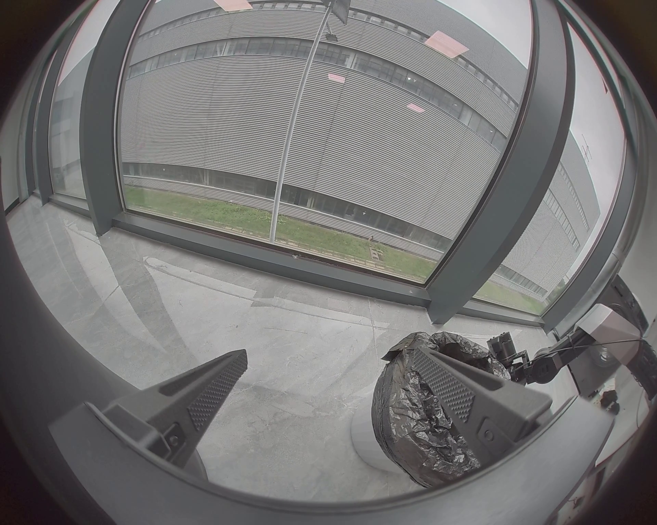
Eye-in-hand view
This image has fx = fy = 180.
Pixel (x=218, y=197) is at a depth of 0.511 metres.
Pixel (x=434, y=242) is at a depth of 0.583 metres.
Measured from the camera, pixel (x=441, y=251) is 0.601 metres away.
Straight-line distance, pixel (x=434, y=242) to pixel (x=277, y=246): 0.565 metres.
From the viewpoint of this photo, pixel (x=421, y=298) is 0.629 metres away.
The camera is separated from pixel (x=230, y=295) by 0.467 metres.
